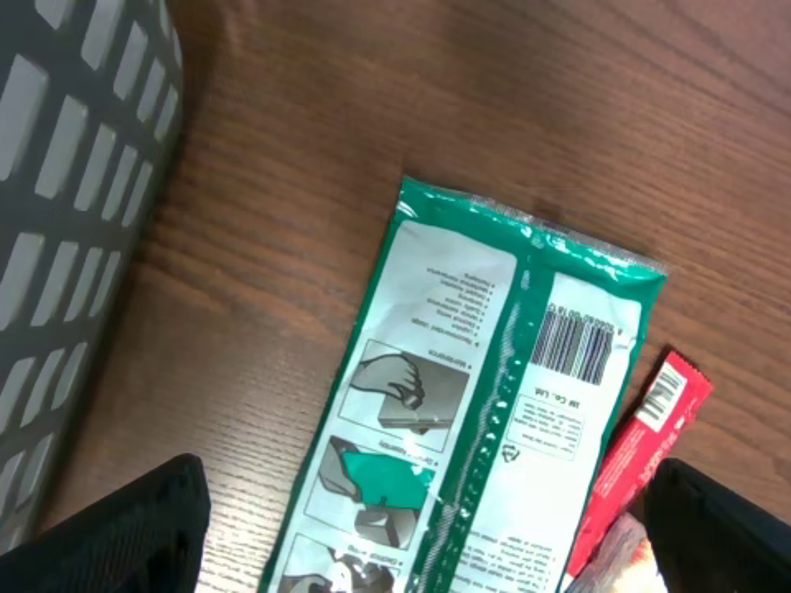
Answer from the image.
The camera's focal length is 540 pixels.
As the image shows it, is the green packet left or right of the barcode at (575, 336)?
Left
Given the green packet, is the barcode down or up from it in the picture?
Up
